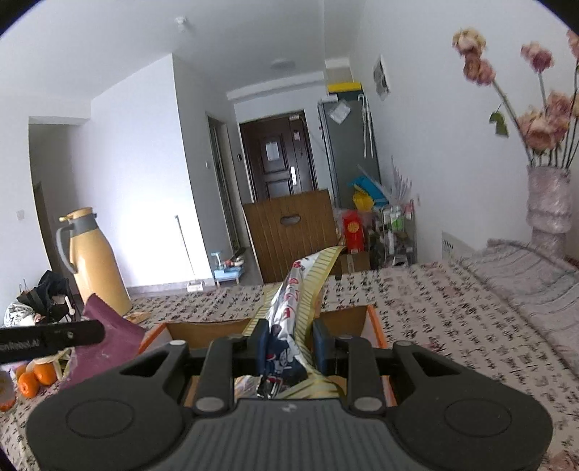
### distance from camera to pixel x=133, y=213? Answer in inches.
about 108.1 in

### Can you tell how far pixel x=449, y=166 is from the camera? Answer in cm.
about 113.2 cm

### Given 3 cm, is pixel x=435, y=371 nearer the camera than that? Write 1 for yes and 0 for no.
0

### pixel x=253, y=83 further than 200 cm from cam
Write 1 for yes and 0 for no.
1

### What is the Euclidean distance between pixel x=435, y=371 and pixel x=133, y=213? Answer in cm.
about 333.0 cm

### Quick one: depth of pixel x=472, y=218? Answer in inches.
about 39.8 in

